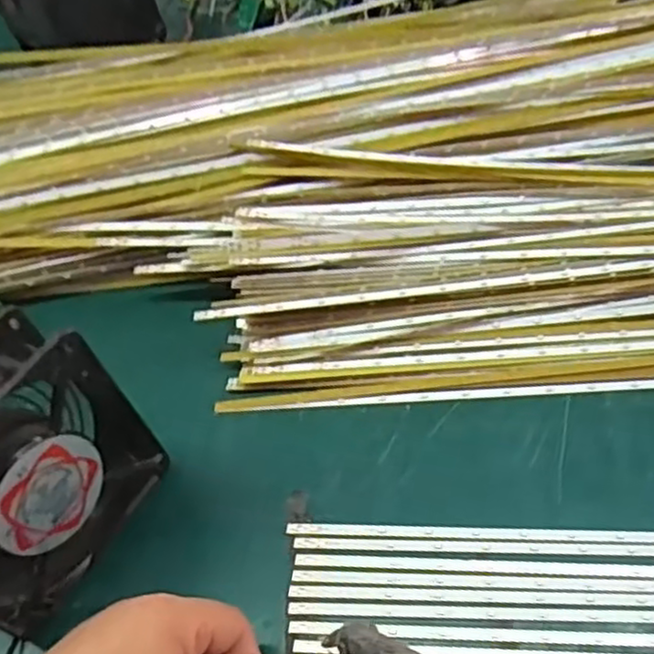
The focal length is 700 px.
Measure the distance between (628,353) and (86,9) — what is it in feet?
1.88

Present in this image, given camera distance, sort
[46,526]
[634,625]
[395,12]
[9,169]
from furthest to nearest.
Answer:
[395,12] > [9,169] > [46,526] > [634,625]

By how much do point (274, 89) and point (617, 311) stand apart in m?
0.30

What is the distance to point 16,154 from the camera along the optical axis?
1.866 feet

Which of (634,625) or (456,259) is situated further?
(456,259)

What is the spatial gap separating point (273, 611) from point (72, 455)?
0.12m

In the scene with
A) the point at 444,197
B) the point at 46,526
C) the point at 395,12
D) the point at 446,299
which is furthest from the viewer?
the point at 395,12

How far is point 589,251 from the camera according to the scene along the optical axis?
43.5 cm

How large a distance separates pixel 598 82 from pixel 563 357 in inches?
8.70

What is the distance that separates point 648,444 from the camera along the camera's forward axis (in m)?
0.37

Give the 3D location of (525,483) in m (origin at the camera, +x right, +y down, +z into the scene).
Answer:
(0.110, 0.087, 0.368)

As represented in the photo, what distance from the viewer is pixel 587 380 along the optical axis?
403mm

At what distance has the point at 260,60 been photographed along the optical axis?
0.63 m

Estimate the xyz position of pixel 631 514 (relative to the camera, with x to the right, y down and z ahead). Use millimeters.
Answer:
(163, 100, 345)

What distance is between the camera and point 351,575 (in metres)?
0.35

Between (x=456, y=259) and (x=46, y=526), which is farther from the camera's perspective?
(x=456, y=259)

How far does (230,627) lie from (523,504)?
16.4cm

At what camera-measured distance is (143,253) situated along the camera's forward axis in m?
0.51

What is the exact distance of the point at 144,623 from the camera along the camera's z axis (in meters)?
0.28

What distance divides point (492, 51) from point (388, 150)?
0.411 feet

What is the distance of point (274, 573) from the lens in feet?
1.17

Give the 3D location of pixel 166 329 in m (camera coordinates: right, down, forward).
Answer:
(-0.104, 0.006, 0.499)

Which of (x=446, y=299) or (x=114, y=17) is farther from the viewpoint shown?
(x=114, y=17)
